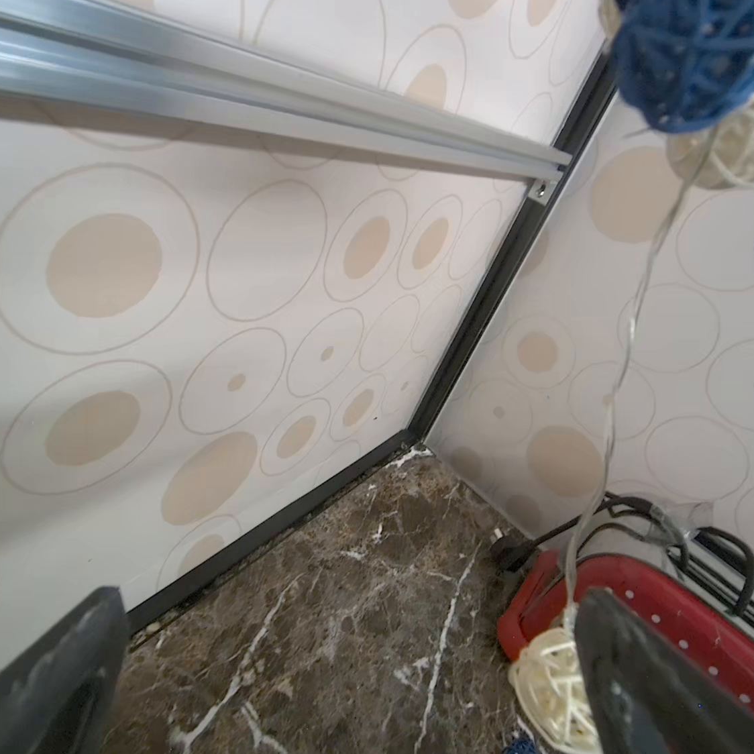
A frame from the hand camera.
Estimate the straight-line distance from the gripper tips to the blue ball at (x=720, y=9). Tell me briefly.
Measured at the fingertips, my distance to the blue ball at (x=720, y=9) is 12.3 cm.
